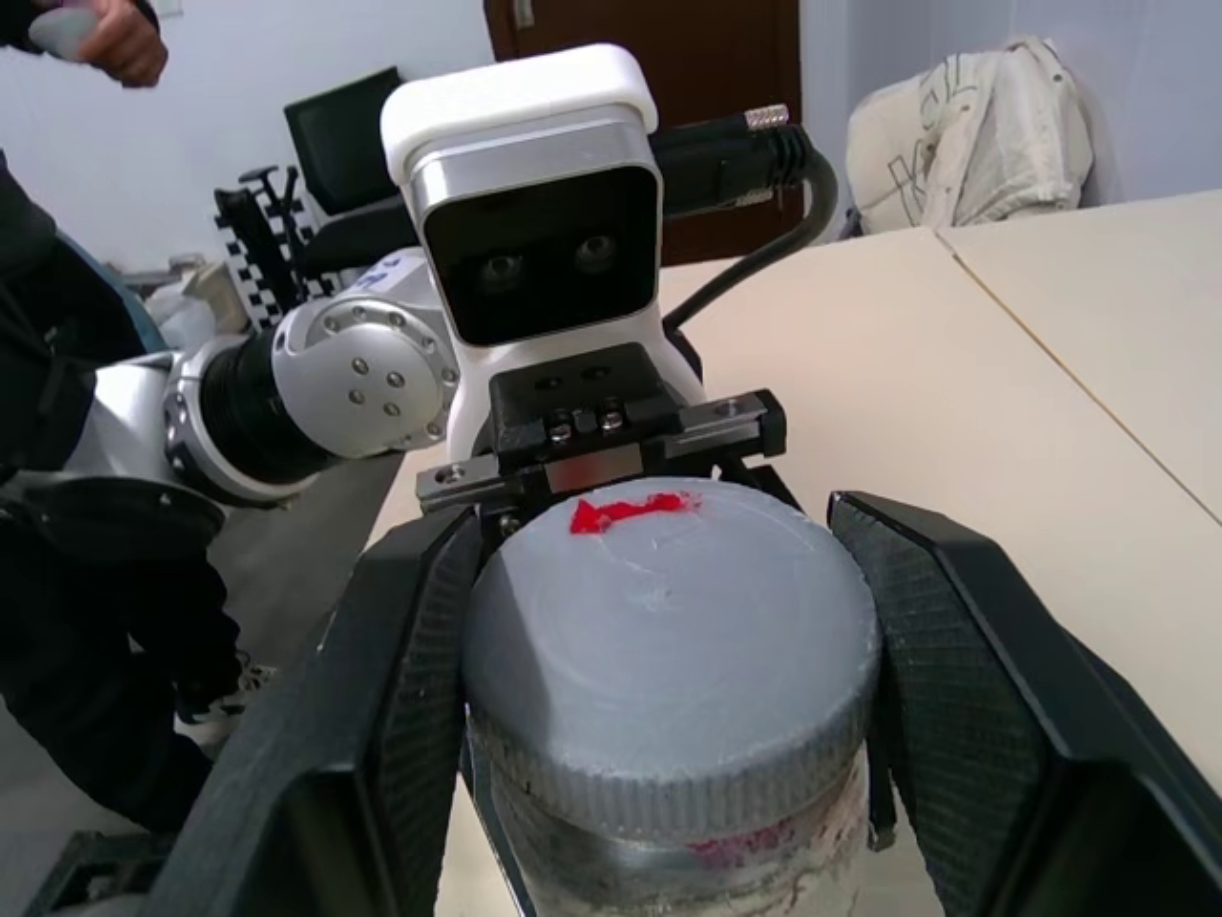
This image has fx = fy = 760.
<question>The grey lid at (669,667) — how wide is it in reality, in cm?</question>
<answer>My estimate is 4.3 cm.</answer>
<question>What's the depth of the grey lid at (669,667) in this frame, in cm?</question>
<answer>7.7 cm or so.</answer>
